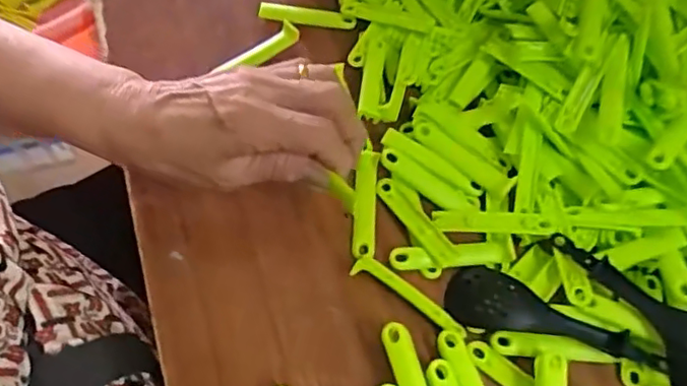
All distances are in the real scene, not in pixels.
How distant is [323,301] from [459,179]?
0.403 ft

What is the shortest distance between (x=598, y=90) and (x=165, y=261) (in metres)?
0.305

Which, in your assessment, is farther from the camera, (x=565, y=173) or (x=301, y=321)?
(x=565, y=173)

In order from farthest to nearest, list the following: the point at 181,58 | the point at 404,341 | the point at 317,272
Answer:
the point at 181,58, the point at 317,272, the point at 404,341

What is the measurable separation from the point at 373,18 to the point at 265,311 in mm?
246

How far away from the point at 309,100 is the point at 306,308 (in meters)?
0.123

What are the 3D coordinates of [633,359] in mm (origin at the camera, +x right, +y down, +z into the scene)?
(166, 95, 351)

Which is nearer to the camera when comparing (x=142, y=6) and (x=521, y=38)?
(x=521, y=38)

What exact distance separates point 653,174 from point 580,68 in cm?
8.4

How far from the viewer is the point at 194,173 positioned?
0.344 m

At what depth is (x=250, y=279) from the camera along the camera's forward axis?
14.84 inches

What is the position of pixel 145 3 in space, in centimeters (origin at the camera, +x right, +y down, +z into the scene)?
(-16.0, -15.3, 49.7)

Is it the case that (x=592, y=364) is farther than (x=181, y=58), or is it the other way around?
(x=181, y=58)

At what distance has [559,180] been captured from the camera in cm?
40.9

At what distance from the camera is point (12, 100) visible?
0.353 metres

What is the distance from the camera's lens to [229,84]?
0.343 meters

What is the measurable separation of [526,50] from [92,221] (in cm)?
36.9

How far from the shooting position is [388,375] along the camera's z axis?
336mm

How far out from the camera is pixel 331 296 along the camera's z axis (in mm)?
370

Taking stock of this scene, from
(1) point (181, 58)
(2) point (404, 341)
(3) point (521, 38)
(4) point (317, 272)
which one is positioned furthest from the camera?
(1) point (181, 58)

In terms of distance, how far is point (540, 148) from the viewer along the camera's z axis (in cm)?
41.7

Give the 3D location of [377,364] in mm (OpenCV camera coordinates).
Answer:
(19, 96, 342)

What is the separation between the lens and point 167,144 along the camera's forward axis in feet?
1.105
